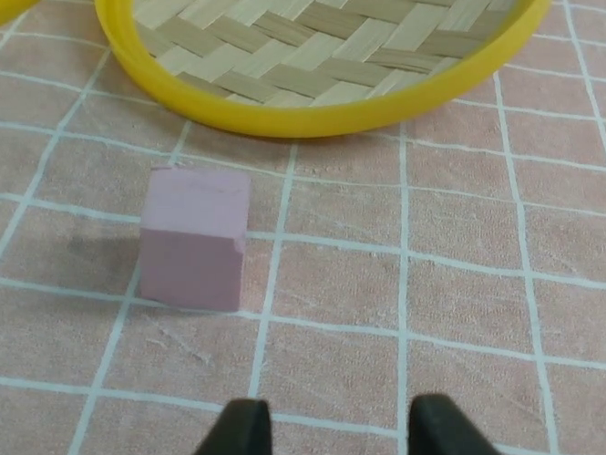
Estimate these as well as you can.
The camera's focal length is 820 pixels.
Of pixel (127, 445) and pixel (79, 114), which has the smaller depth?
pixel (127, 445)
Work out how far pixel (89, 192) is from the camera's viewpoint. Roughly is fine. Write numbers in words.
three hundred twenty-five millimetres
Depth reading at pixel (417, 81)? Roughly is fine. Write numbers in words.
three hundred sixty-four millimetres
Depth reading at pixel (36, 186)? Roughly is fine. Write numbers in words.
three hundred twenty-five millimetres
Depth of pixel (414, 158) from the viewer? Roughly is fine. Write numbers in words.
three hundred sixty-six millimetres
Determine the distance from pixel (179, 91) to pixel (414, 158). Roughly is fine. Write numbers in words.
one hundred seven millimetres
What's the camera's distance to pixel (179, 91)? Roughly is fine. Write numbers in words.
three hundred sixty-four millimetres
